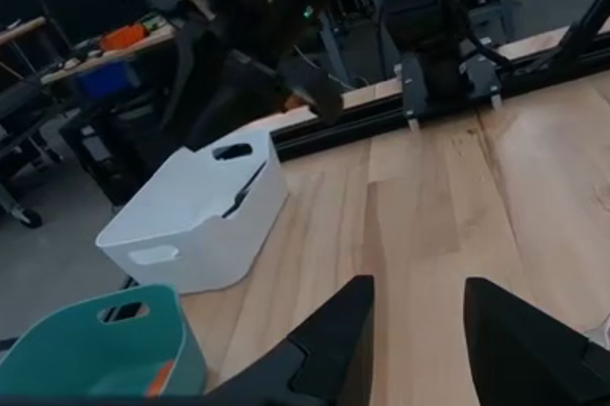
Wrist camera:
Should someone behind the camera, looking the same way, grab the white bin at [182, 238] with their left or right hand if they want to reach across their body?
right
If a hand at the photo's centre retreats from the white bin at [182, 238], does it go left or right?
right
